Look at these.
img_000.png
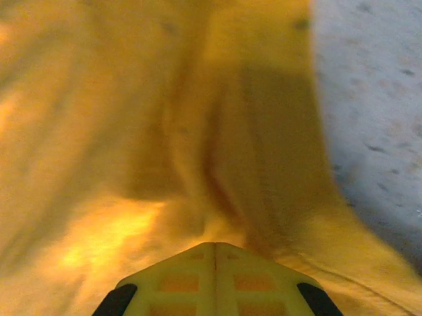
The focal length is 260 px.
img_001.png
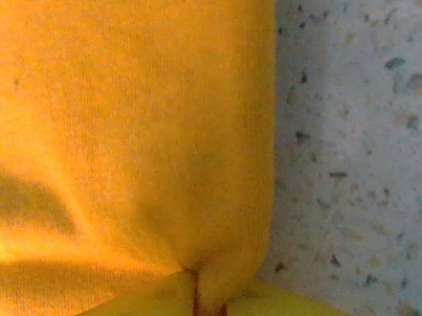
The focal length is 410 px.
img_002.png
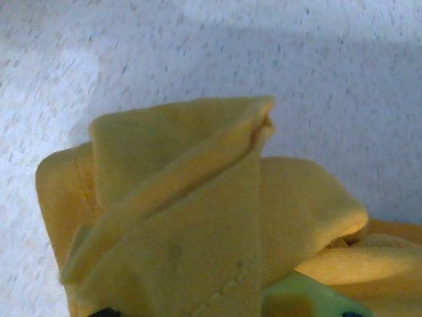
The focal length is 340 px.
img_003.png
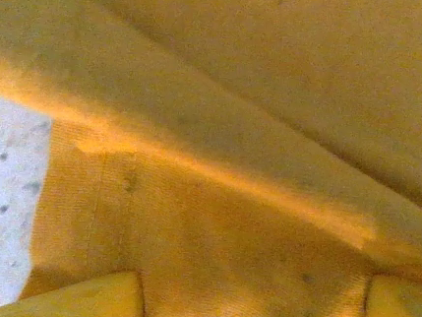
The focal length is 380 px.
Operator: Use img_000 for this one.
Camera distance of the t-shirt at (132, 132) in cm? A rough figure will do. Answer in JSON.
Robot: {"answer_cm": 11}
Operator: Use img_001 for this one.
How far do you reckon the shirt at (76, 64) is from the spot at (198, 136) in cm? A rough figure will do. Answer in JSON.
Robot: {"answer_cm": 3}
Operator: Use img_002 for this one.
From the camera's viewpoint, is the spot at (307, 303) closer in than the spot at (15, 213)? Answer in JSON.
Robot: {"answer": true}
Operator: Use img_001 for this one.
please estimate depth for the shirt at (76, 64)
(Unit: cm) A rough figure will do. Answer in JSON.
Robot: {"answer_cm": 9}
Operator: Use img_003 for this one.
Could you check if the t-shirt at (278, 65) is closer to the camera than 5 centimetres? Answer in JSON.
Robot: {"answer": false}
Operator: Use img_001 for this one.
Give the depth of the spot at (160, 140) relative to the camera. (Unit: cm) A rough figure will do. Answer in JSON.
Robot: {"answer_cm": 9}
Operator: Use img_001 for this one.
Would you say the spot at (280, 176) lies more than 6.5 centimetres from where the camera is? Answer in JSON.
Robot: {"answer": true}
